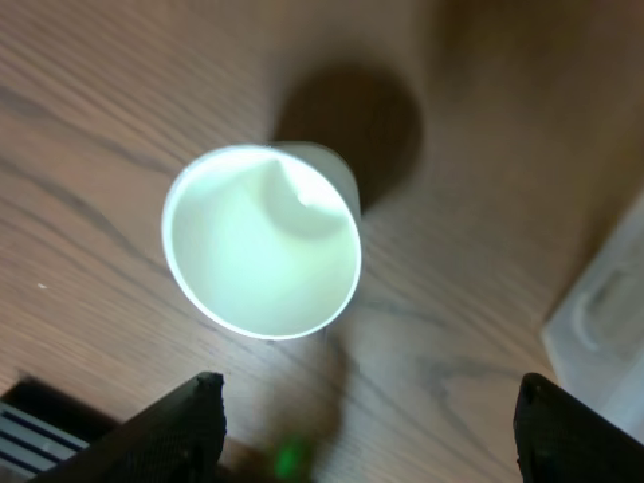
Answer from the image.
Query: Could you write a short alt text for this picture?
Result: A white cup stands on a wooden surface, seen from above between dark gripper fingers.
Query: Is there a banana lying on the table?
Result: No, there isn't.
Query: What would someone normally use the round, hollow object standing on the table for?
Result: It is normally used for holding something to drink.
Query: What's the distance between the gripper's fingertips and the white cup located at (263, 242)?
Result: ~14.8 cm.
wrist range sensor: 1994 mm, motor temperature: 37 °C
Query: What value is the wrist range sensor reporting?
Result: 1994 mm
